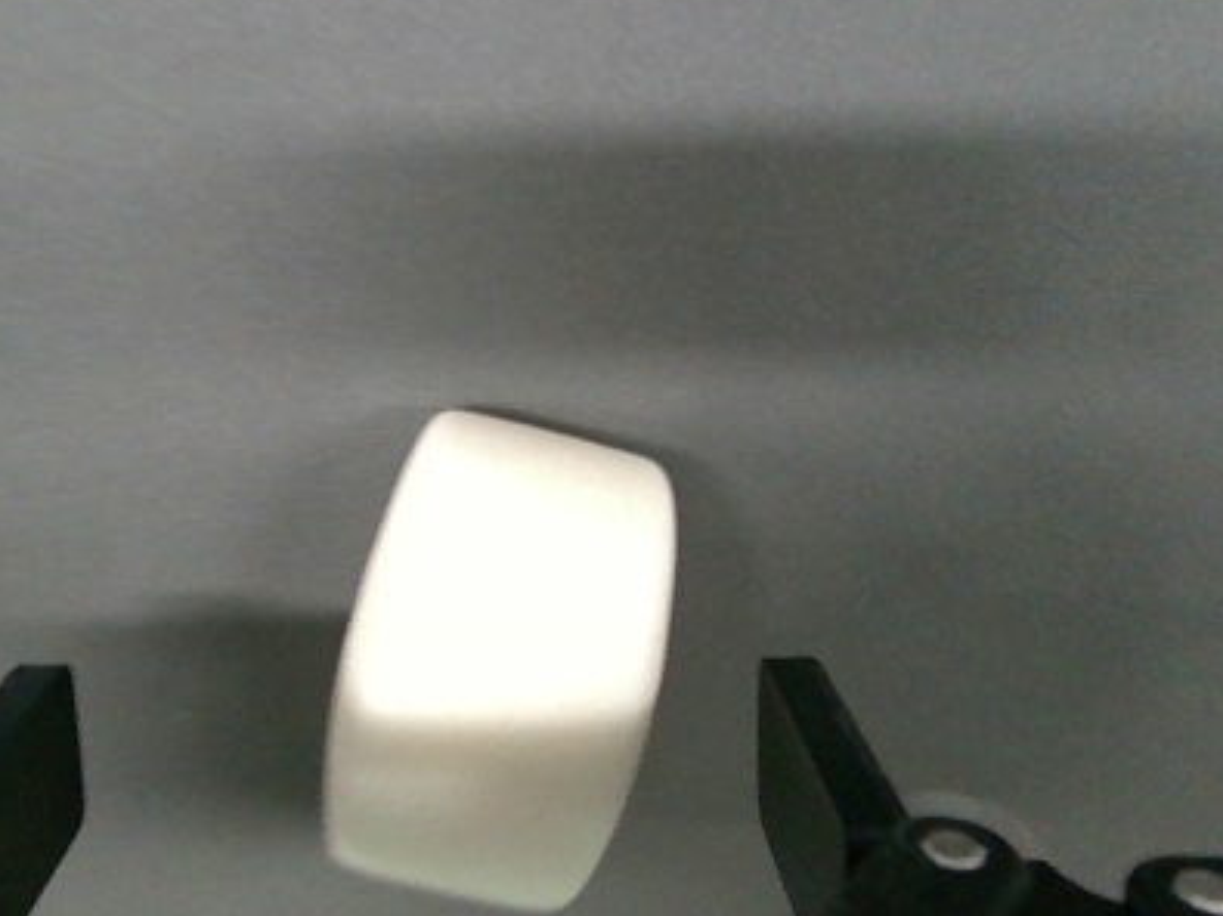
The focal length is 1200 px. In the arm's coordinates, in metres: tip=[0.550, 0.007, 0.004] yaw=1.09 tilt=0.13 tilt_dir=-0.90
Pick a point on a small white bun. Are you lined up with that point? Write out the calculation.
Small white bun: pixel (506, 648)
Going straight down, the gripper lands at: (423, 741)
Offset right in the picture ≈ 0.013 m
Offset up in the picture ≈ 0.023 m
Picture right, in the arm's axes = (cos(yaw), sin(yaw)) = (cos(1.09), sin(1.09)) = (0.462, 0.887)
Picture up, in the arm's axes = (-sin(yaw), cos(yaw)) = (-0.887, 0.462)
Move = offset right × picture right + offset up × picture up = 0.013 × (0.462, 0.887) + 0.023 × (-0.887, 0.462) = (-0.014, 0.022) m
Goal = tip + move = (0.550, 0.007) + (-0.014, 0.022) = (0.536, 0.029) m
Length of the move = √((-0.014)² + 0.022²) = 0.026 m
Lined up (within 0.02 m)? 0.026 ≥ 0.02, so no
